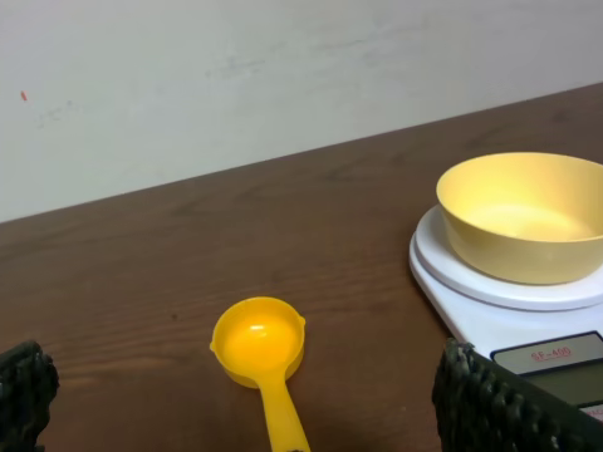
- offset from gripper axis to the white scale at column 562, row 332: Right: 7.7 inches and down: 3.8 inches.
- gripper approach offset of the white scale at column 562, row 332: 4.9 inches.
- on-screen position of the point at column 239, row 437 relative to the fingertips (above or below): Below.
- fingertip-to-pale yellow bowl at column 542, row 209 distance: 12.6 inches.
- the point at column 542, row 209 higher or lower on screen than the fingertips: Higher.
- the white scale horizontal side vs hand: Right.
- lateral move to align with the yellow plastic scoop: Right: 0.3 inches.
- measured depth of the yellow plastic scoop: 12.1 inches.
